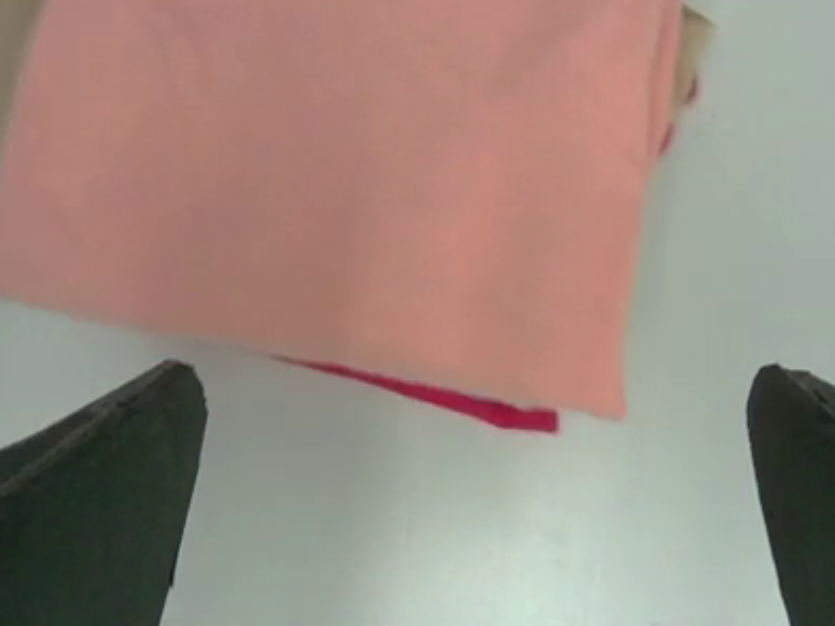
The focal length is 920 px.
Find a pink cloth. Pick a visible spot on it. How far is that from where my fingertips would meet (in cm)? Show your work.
Where the fingertips would meet: pixel (488, 391), depth ~ 14.9 cm
Pink cloth: pixel (340, 110), depth ~ 34.1 cm
Ahead = object depth - fingertip depth = 34.1 - 14.9 = 19.2 cm
Right of the fingertips ~ -5.9 cm
Down from the fingertips ~ -8.0 cm
Total distance = sqrt(ahead**2 + right**2 + down**2) = sqrt(19.2**2 + (-5.9)**2 + (-8.0)**2) = 21.6 cm
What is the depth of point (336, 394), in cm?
40.7
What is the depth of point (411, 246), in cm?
32.9
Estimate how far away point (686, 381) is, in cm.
42.1
